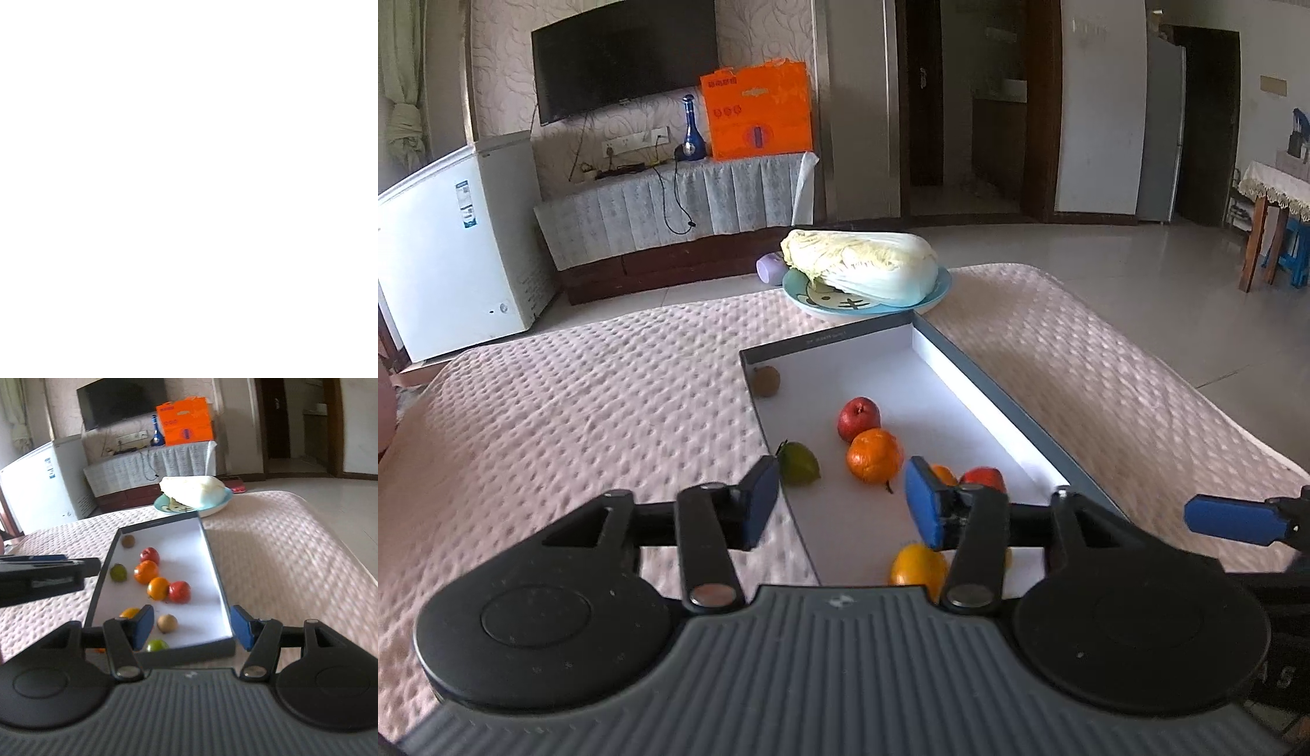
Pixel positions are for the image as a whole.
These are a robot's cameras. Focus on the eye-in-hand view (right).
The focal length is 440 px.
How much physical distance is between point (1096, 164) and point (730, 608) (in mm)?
2997

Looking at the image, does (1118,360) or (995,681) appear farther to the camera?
(1118,360)

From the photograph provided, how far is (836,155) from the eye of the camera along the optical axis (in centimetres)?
194.8

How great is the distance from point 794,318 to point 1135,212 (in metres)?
3.071

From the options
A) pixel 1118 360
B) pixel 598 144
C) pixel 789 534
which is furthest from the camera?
pixel 598 144

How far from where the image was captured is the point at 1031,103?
2.143 m

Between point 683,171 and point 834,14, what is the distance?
42.10 inches

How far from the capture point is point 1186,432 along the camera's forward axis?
0.303m

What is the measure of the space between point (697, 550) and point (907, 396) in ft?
1.041

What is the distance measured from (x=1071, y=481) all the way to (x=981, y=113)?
3.450 metres

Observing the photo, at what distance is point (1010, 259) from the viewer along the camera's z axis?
1976 millimetres

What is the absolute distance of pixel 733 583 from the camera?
0.064m

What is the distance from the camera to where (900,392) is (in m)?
0.383

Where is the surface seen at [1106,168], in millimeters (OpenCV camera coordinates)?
(1703, -1273, 2234)

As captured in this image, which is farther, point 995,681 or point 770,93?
point 770,93

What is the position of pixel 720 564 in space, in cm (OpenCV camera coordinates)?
(-2.1, 3.5, 6.9)

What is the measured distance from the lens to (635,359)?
1.492ft

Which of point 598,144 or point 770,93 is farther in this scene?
point 598,144

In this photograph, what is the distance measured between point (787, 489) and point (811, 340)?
14.9cm

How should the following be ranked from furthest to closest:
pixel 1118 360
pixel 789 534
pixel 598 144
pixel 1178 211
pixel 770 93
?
pixel 1178 211, pixel 598 144, pixel 770 93, pixel 1118 360, pixel 789 534

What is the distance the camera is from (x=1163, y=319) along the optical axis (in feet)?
4.933

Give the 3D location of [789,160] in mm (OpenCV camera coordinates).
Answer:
(-212, -799, 1556)

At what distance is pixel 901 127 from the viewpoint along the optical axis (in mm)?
1931
